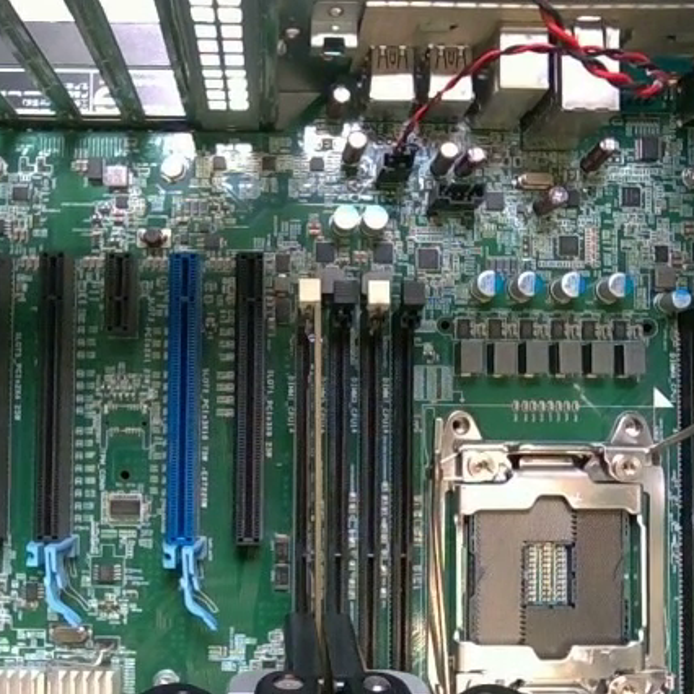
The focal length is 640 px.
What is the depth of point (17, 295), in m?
0.207
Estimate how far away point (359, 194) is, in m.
0.210
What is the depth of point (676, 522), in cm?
20.6
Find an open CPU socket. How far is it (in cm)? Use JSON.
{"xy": [549, 556], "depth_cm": 20.3}
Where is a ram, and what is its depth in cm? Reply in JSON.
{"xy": [318, 481], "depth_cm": 19.8}
